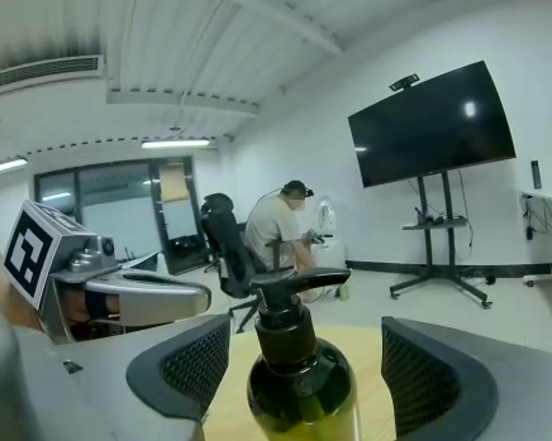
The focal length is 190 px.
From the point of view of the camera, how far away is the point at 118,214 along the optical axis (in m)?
5.713

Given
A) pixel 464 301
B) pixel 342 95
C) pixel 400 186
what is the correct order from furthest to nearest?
pixel 342 95
pixel 400 186
pixel 464 301

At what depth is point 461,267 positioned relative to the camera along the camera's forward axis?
6.854 feet

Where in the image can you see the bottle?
(304, 407)

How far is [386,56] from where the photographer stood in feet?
7.833

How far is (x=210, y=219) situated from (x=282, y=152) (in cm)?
322.8

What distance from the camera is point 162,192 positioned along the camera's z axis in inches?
254.32

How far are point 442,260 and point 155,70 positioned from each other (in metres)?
6.214

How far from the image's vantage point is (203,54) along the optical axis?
296.3cm

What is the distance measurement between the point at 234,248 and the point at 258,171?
3.876 metres

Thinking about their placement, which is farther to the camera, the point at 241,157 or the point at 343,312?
the point at 241,157

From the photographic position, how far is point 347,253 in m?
3.726

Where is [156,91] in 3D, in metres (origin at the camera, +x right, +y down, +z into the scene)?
(-2.792, -2.951, 3.598)

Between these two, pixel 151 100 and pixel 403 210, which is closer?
pixel 403 210

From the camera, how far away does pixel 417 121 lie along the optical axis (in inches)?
70.54

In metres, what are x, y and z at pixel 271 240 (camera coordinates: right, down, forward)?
(-0.058, 0.253, 2.377)

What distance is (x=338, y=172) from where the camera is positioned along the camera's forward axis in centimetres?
360.0

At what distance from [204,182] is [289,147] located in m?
3.879
